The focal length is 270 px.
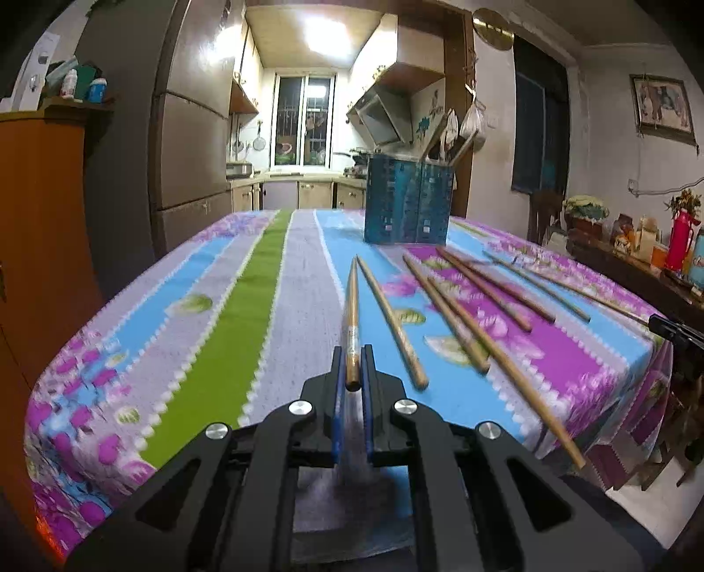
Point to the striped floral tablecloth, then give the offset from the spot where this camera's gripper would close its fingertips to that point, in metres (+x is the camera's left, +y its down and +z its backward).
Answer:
(247, 317), offset (0.080, -0.015, -0.063)

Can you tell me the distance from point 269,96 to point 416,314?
3.625m

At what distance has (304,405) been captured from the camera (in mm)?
78

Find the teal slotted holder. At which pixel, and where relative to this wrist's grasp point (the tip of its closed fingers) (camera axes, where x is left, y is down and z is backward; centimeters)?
(407, 205), offset (-8.2, -16.4, -25.8)

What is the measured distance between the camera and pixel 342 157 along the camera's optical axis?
10.361 ft

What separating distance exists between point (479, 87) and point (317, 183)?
2045mm

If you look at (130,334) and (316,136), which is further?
(316,136)

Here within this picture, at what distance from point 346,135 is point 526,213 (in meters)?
2.452

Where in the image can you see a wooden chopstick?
(352, 304)

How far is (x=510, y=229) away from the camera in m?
1.574

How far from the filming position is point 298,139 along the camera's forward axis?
120.86 inches

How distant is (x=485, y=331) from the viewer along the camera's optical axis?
191 mm

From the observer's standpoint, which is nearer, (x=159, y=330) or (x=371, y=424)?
(x=371, y=424)

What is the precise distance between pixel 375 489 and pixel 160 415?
10.7 centimetres

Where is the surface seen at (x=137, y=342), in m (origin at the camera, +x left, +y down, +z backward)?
(0.156, 0.037, -0.147)

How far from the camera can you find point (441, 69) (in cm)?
128.8

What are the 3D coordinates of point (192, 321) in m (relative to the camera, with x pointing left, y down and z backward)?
(0.124, 0.024, -0.181)

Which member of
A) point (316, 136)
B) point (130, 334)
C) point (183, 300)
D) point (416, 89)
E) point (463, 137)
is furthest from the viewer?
point (316, 136)

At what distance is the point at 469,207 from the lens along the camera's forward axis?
1.440 metres

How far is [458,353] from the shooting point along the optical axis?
166 mm
